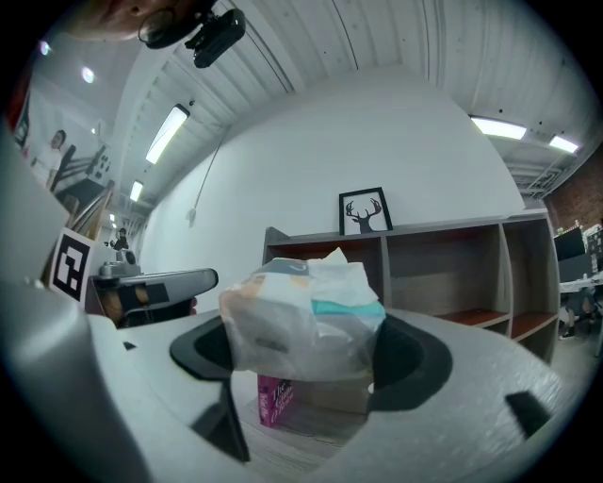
Input: Who's closer to the camera, point <313, 252> or point <301, 189>? Tell me briefly.
Output: That would be point <313, 252>.
Input: Quick one: depth of point <343, 136>? A rough figure will do. Tell me briefly.
Output: The camera is 0.59 m from point <343, 136>.
Input: Which is closer to the camera if you compare point <272, 147> and point <190, 160>? Tell me briefly.
Output: It looks like point <272, 147> is nearer.
Input: Tell me how far into the scene point <314, 241> sits, measured from the camera. A rough figure will do. Tell me briefly.
Output: The camera is 0.35 m from point <314, 241>.
Input: Compute the depth of point <357, 144> in camera coordinates. A rough figure will do. Tell me briefly.
Output: Around 0.54 m.
